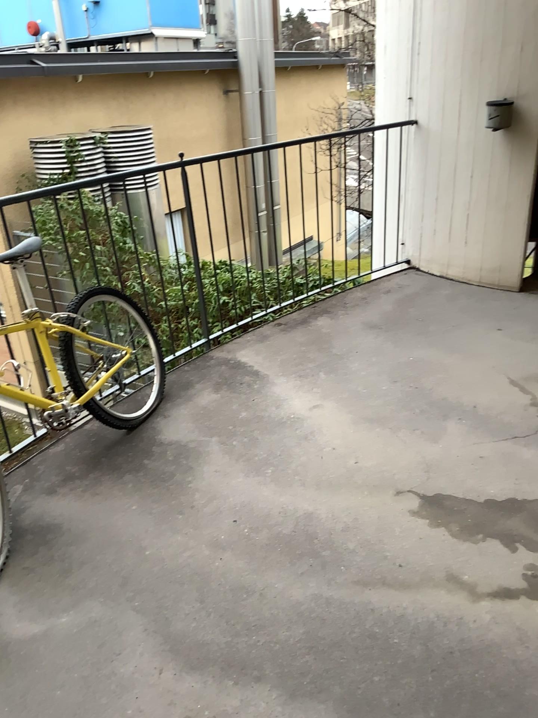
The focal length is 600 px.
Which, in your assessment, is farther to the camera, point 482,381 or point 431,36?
point 431,36

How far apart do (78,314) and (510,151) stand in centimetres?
273

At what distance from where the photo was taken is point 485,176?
3748mm

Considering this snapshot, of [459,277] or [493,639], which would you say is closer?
[493,639]

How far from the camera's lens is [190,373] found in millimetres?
3051

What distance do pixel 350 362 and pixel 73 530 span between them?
5.39ft

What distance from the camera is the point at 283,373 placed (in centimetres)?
304

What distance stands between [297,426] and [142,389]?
2.39 ft

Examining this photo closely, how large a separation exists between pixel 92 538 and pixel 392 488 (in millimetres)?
1064

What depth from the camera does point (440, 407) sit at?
266cm

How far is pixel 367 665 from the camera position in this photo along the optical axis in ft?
5.00

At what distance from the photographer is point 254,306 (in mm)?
3646

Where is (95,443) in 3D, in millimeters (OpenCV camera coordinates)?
(-730, 389, 2516)

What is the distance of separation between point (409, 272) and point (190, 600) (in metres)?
3.25

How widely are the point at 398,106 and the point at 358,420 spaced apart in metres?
2.62

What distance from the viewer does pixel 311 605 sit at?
1.70m

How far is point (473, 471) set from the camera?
2221 millimetres

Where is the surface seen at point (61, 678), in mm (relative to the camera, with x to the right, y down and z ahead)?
(-529, 841, 1528)

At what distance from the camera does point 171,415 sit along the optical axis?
2.70 meters

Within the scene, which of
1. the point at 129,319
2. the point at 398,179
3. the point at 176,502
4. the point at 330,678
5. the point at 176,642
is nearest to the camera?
the point at 330,678

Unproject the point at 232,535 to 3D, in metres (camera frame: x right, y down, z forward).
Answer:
(-0.12, 0.61, 1.98)

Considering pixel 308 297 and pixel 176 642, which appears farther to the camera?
pixel 308 297

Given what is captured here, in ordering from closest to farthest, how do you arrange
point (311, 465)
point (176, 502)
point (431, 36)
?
point (176, 502), point (311, 465), point (431, 36)
